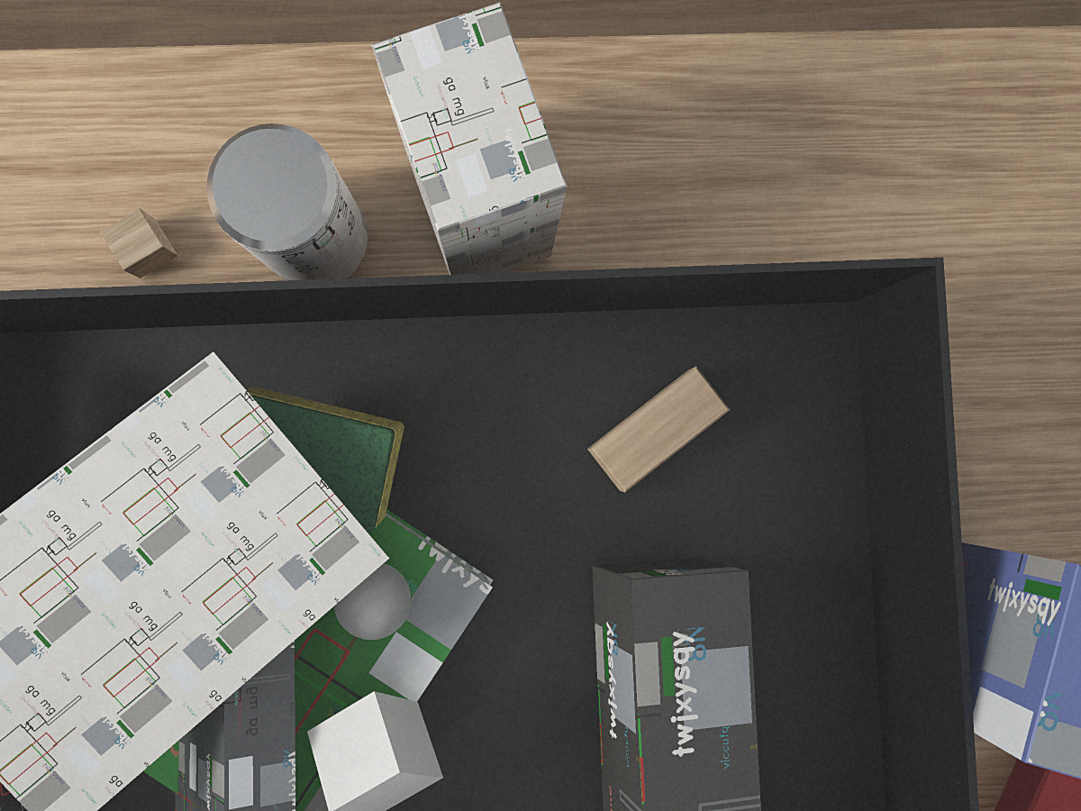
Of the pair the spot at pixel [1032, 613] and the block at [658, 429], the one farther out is the block at [658, 429].
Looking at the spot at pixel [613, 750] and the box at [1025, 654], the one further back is the spot at pixel [613, 750].
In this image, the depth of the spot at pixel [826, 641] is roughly 61.6 cm.
